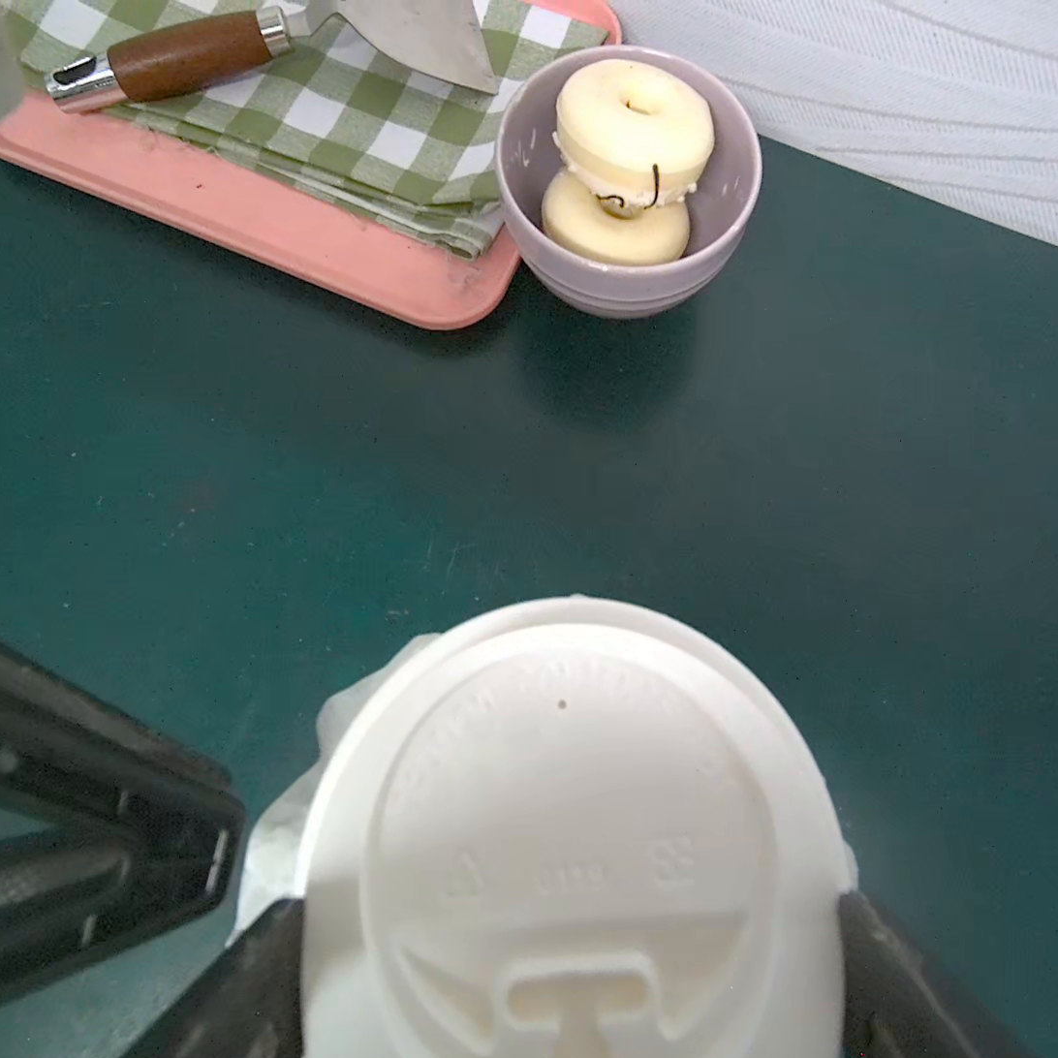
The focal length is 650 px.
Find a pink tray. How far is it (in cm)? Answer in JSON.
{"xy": [136, 167], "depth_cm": 35.3}
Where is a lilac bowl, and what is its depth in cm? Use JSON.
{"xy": [620, 293], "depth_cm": 29.2}
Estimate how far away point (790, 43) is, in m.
0.353
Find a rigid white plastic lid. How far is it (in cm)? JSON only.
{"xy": [575, 865], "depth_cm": 9.2}
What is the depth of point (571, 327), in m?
0.343
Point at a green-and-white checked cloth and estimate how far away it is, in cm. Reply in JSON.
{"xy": [349, 127], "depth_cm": 36.4}
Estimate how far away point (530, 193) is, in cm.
31.3
